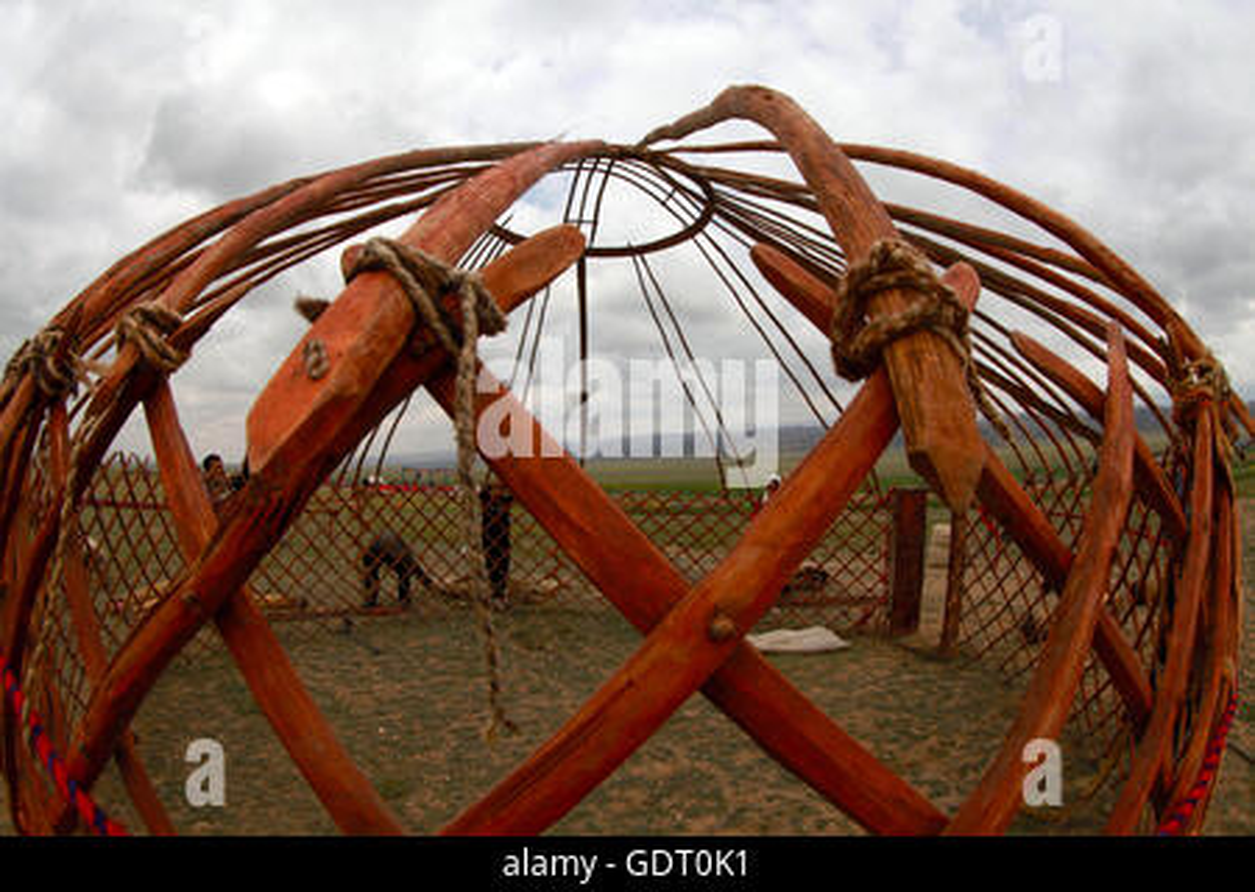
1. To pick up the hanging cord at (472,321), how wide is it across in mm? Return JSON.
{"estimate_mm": 13}
